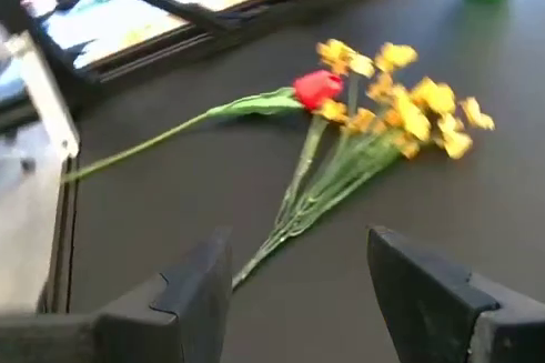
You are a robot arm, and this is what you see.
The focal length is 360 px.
What planar move lines the claw up with the red tulip at 319,86, no forward motion (cm)?
right by 3.1 / up by 1.8
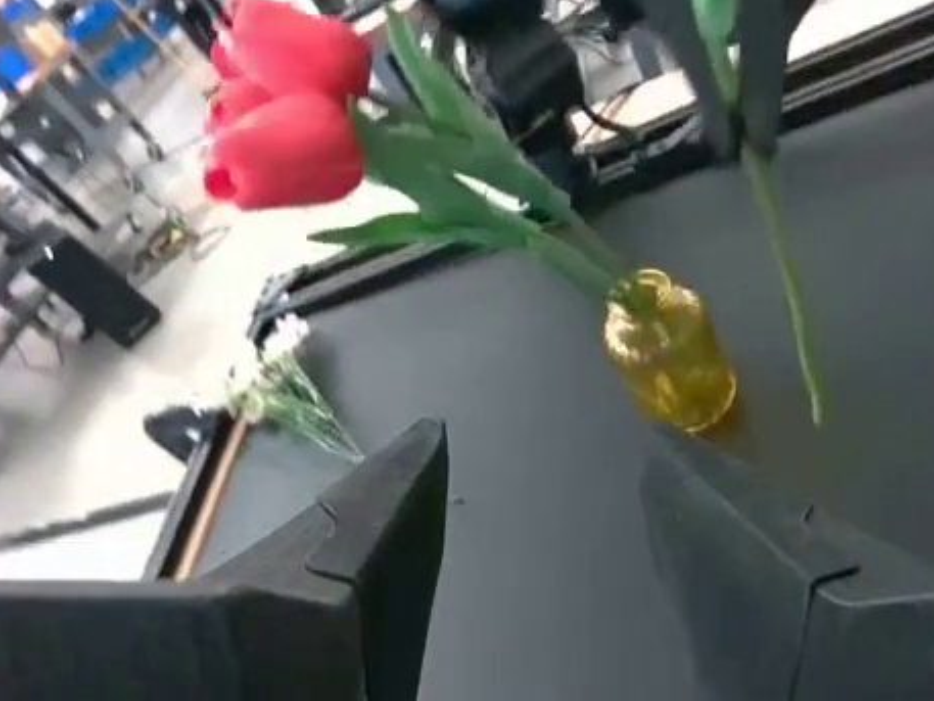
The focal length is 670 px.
What planar move lines the claw up with the red tulip at 285,156, no forward motion (cm)?
left by 6.6 / up by 4.1
